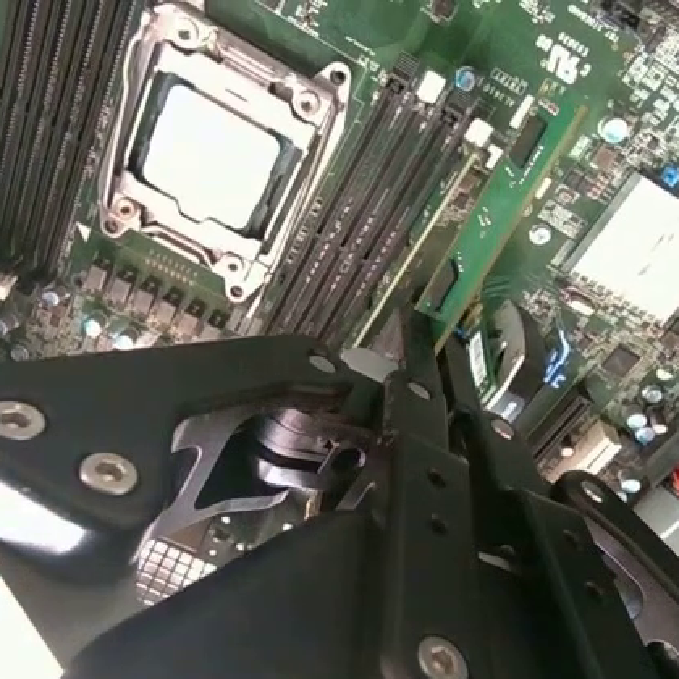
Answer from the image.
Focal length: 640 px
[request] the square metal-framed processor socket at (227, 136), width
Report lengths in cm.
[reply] 7.7
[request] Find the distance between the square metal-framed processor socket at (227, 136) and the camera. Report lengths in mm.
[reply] 229
